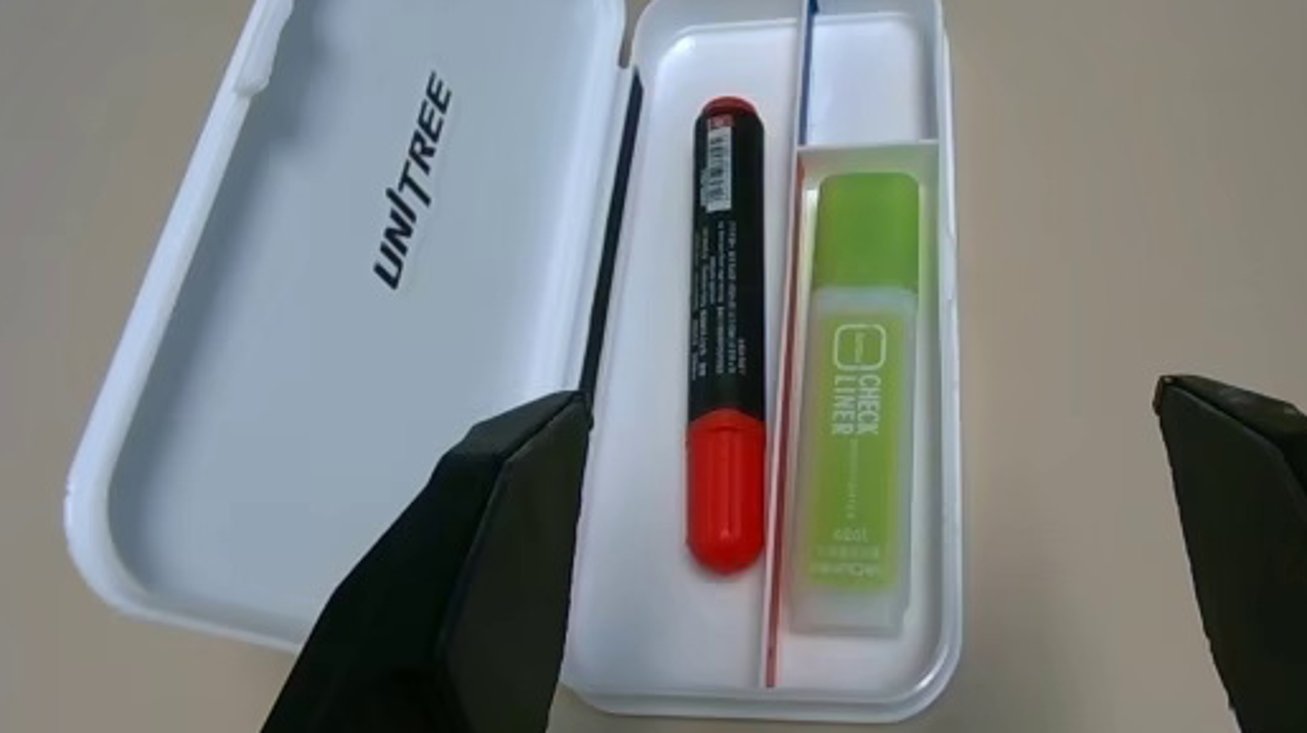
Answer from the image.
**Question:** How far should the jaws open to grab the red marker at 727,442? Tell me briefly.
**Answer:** The red marker at 727,442 is approximately 0.6 in in width.

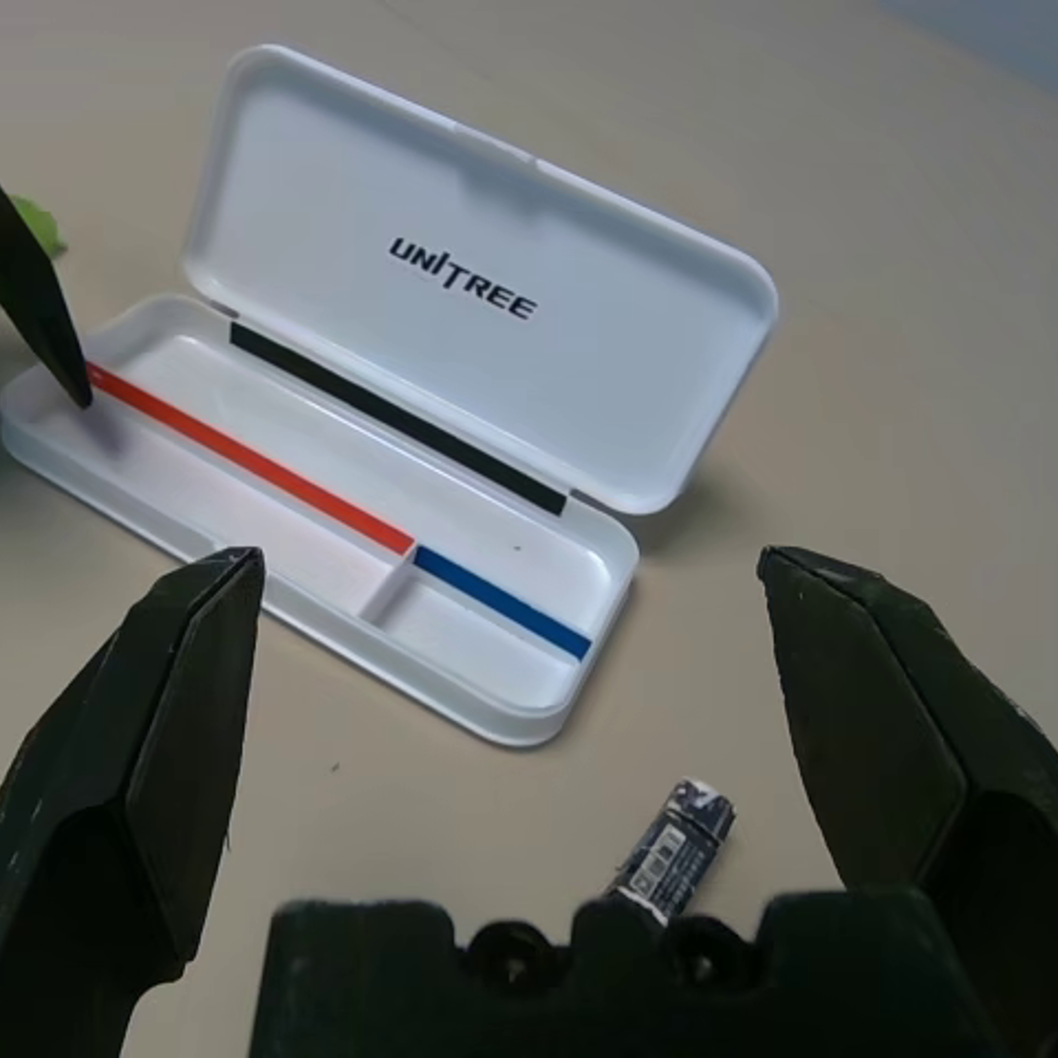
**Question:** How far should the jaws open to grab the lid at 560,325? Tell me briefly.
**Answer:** The lid at 560,325 is approximately 3.4 in in width.

